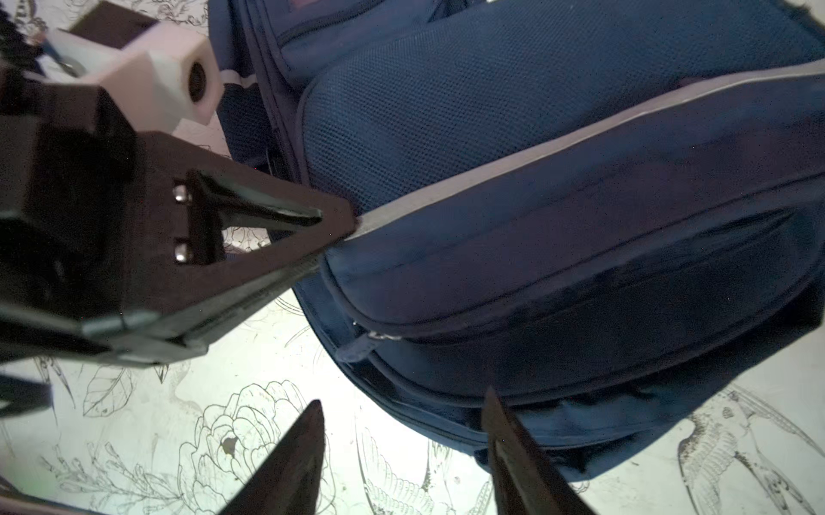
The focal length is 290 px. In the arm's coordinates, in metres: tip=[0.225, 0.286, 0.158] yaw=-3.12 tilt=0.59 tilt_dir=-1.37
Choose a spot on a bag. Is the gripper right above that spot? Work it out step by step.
Bag: at (574, 159)
Spot straight below the gripper: (412, 376)
Offset right in the image ≈ 0.069 m
Offset up in the image ≈ 0.088 m
Image right, in the arm's axes = (cos(yaw), sin(yaw)) = (cos(-3.12), sin(-3.12)) = (-1.000, -0.022)
Image up, in the arm's axes = (-sin(yaw), cos(yaw)) = (0.022, -1.000)
Move = offset right · image right + offset up · image up = 0.069 · (-1.000, -0.022) + 0.088 · (0.022, -1.000) = (-0.067, -0.090) m
Target = tip + move = (0.225, 0.286) + (-0.067, -0.090) = (0.158, 0.196) m
Length of the move = √((-0.067)² + (-0.090)²) = 0.112 m
Lined up (within 0.02 m)? 0.112 ≥ 0.02, so no
